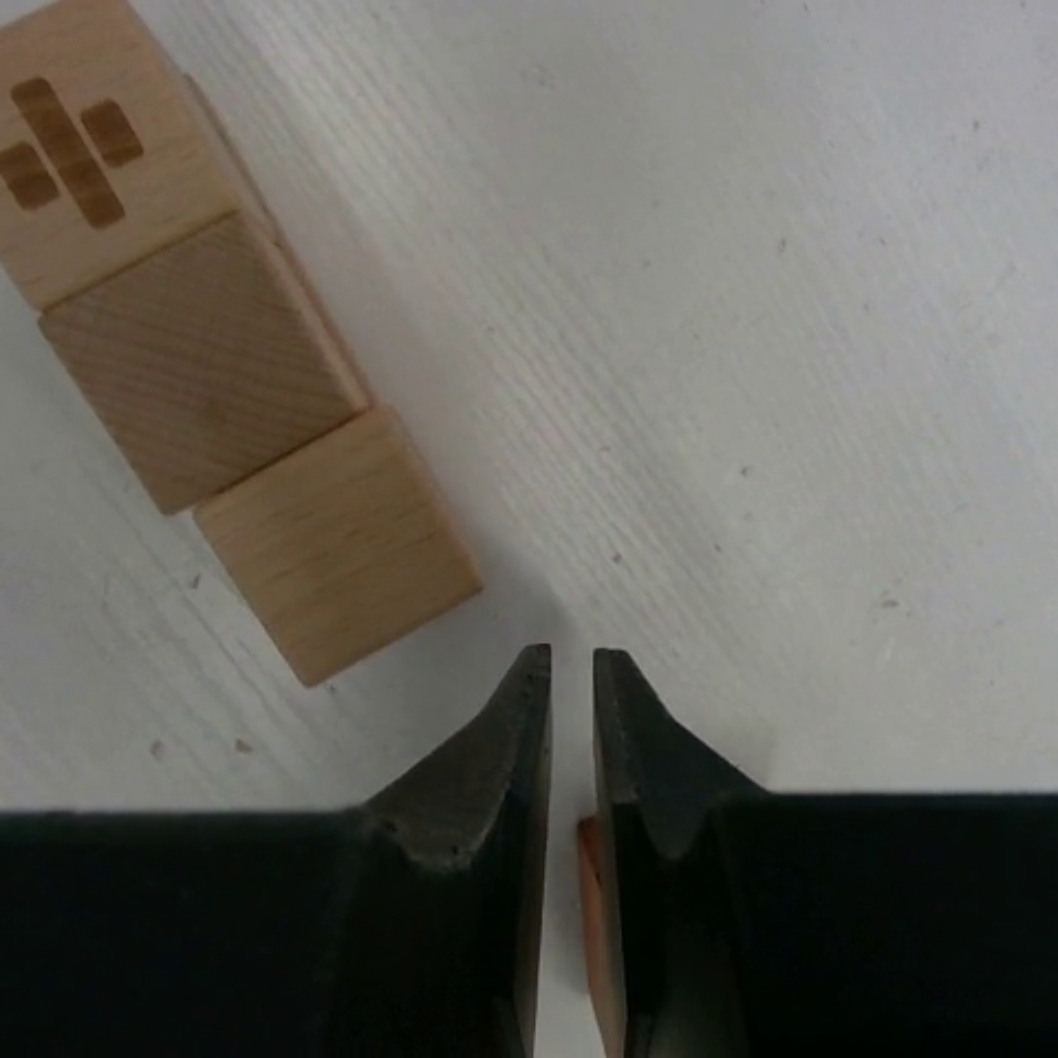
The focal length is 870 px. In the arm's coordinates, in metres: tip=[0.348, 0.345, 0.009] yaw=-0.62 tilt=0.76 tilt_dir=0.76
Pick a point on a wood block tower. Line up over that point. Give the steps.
Wood block tower: at (91, 164)
Spot straight below the gripper: (561, 622)
Gap right in the image ≈ -0.064 m
Gap up in the image ≈ 0.070 m
Image right, in the arm's axes = (cos(yaw), sin(yaw)) = (cos(-0.62), sin(-0.62)) = (0.814, -0.581)
Image up, in the arm's axes = (-sin(yaw), cos(yaw)) = (0.581, 0.814)
Move = gap right × image right + gap up × image up = -0.064 × (0.814, -0.581) + 0.070 × (0.581, 0.814) = (-0.011, 0.094) m
New position = tip + move = (0.348, 0.345) + (-0.011, 0.094) = (0.337, 0.439) m
Length of the move = √((-0.011)² + 0.094²) = 0.095 m
Lined up to begin with (within 0.02 m)? 0.095 ≥ 0.02, so no
